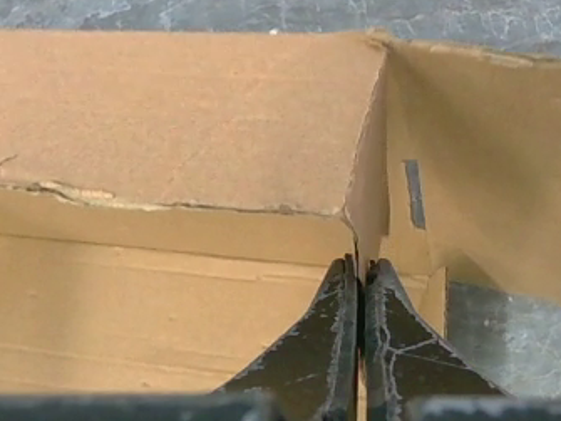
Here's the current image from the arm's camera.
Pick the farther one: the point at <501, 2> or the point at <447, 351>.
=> The point at <501, 2>.
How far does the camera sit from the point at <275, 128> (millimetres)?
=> 132 millimeters.
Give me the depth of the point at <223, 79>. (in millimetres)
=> 146 millimeters.
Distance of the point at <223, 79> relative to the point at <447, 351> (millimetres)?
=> 82 millimeters.
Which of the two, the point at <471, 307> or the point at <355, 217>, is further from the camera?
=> The point at <471, 307>.
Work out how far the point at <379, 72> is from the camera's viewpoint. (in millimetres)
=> 138 millimeters.
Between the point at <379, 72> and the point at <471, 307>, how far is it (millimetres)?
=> 191 millimeters.
